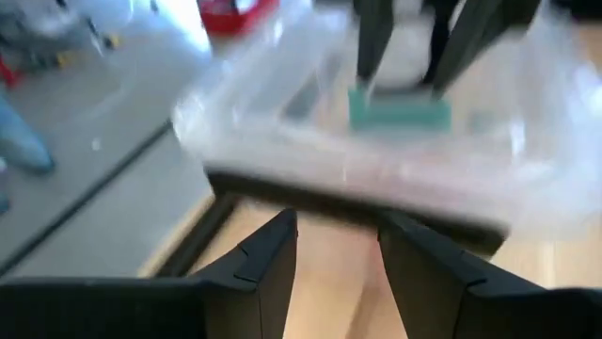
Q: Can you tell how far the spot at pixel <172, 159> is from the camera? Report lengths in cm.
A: Roughly 140 centimetres from the viewpoint.
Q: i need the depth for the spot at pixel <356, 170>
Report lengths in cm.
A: 12 centimetres from the camera.
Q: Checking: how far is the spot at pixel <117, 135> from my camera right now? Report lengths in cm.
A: 156 centimetres or so.
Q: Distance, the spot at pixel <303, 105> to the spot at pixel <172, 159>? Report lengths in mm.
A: It comes to 1356 millimetres.
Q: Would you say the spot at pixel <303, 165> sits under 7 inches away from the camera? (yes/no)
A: Yes
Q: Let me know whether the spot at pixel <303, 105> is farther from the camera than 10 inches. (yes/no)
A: No
